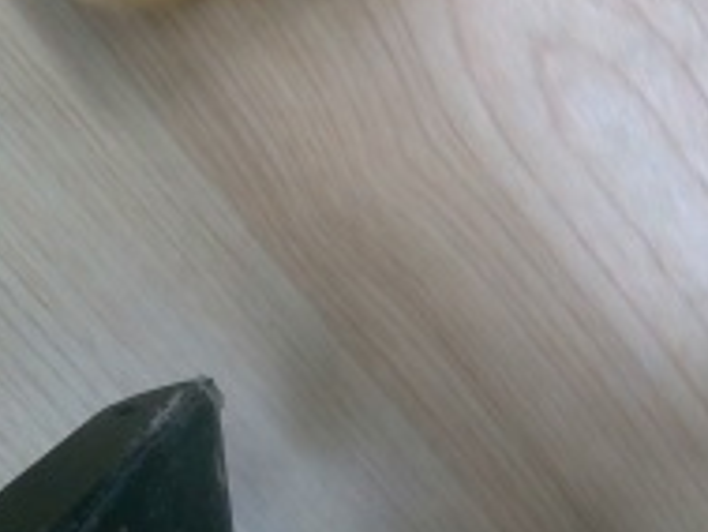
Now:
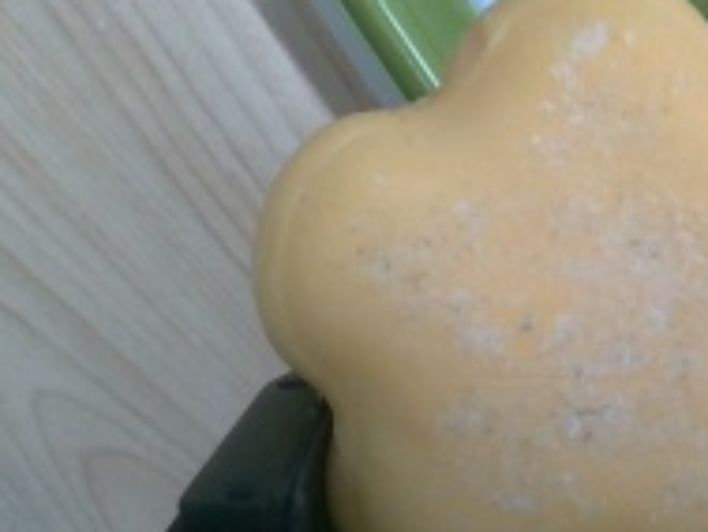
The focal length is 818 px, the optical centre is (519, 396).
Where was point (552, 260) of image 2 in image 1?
out of view
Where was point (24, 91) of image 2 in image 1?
out of view
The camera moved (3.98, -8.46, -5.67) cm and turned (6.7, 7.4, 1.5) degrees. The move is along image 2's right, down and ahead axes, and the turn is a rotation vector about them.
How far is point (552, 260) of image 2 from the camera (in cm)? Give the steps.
Match in image 1: out of view, so can't triangulate
Depth by eye ~ 7.0 cm
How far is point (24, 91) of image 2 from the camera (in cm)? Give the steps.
Match in image 1: out of view, so can't triangulate
Depth by eye ~ 15.4 cm
